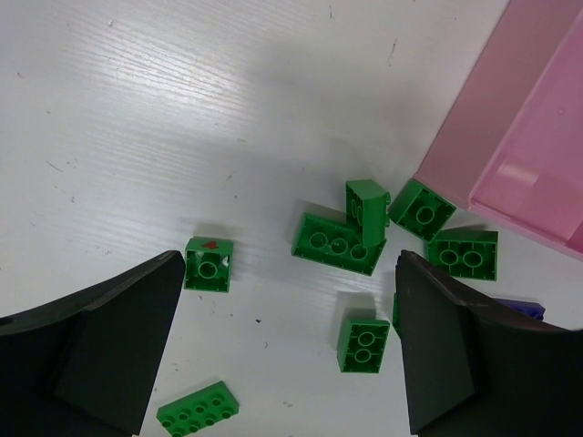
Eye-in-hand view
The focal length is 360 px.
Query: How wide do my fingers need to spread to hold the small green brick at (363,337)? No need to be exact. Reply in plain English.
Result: Somewhere near 4 centimetres.
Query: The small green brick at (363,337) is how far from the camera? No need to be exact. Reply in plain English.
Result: The depth is 28 centimetres.
